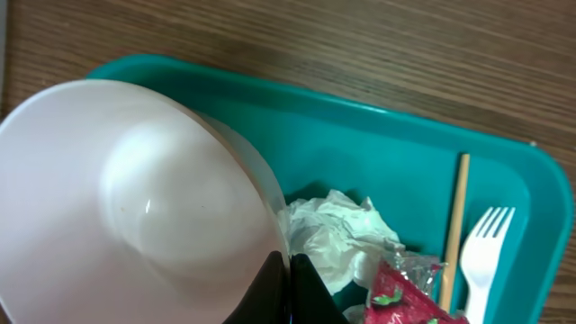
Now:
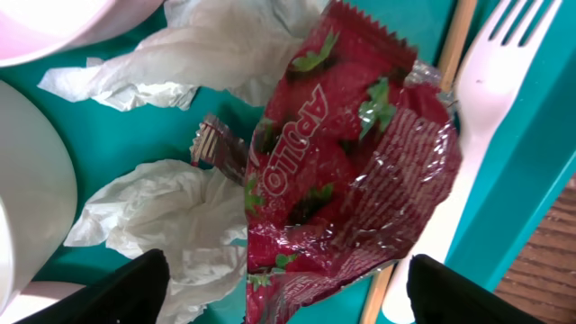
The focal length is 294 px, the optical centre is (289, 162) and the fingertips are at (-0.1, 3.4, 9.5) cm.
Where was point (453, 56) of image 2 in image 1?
[457, 246]
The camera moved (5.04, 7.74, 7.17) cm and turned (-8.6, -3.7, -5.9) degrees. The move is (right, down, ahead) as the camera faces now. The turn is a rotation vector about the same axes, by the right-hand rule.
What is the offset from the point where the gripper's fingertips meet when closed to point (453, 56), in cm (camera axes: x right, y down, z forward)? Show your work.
In image 1: (457, 246)
Lens distortion: small
With the camera's turn undone = (457, 246) rotated by (8.6, 3.7, 5.9) degrees = (469, 220)
Disparity in y = 220 - 56 = 164 px
Pixels from centre = 220 - 162 = 58 px
Depth = (focal length · move down - pixels from centre · move ahead) / disparity = (294 · 7.74 - 58 · 7.17) / 164 = (2275.56 - 415.86) / 164 = 1859.7 / 164 = 11.3 cm
Right of the camera ≈ 6.4 cm
Down from the camera ≈ -4.2 cm
Offset = (right, down, depth) - fingertips = (6.4, -4.2, 11.3) - (-0.1, 3.4, 9.5) = (6.5, -7.6, 1.8) cm
Between the fingers? no
